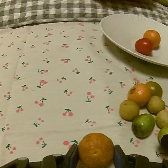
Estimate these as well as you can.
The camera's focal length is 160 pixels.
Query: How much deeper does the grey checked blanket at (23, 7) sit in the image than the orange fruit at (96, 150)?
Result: It's 0.241 m farther away.
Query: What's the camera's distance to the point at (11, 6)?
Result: 0.368 m or so.
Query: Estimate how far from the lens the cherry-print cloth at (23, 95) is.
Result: The cherry-print cloth at (23, 95) sits about 0.229 m away.
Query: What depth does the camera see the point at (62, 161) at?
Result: Its depth is about 0.102 m.
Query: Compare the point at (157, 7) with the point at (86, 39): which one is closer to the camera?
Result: The point at (86, 39), it seems.
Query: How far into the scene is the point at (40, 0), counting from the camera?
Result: 0.384 m.
